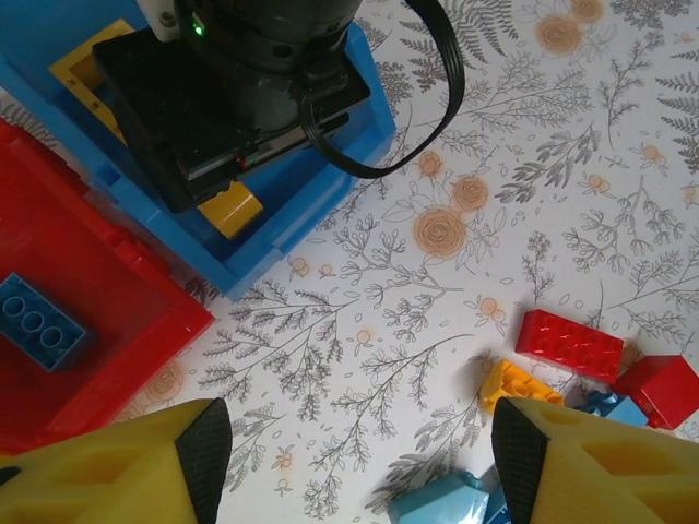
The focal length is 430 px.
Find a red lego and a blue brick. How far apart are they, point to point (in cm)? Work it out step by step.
Red lego: pixel (549, 337), depth ≈ 28.8 cm
Blue brick: pixel (448, 501), depth ≈ 24.8 cm
Offset in the image plane ≈ 11.9 cm
Depth offset = 28.8 − 24.8 = 4.0 cm
Distance = √(offset in the image plane² + depth offset²) = √(11.9² + 4.0²) = 12.6 cm
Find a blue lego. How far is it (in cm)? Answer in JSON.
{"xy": [33, 322], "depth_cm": 26.9}
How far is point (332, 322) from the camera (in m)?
0.301
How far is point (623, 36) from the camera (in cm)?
37.3
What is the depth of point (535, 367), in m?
0.301
